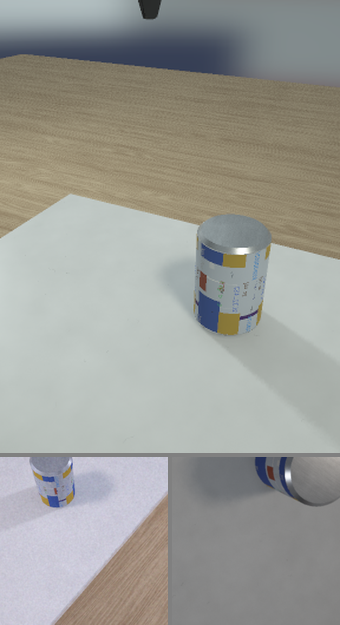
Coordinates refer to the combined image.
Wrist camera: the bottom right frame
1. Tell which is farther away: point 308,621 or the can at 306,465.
point 308,621
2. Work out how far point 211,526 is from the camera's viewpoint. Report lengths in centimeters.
41.5
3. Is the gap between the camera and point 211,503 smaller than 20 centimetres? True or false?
false
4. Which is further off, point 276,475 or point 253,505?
point 253,505
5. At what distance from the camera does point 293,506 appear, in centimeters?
43.9
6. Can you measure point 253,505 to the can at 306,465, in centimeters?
12.8
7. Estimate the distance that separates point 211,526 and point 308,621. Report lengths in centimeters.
21.4
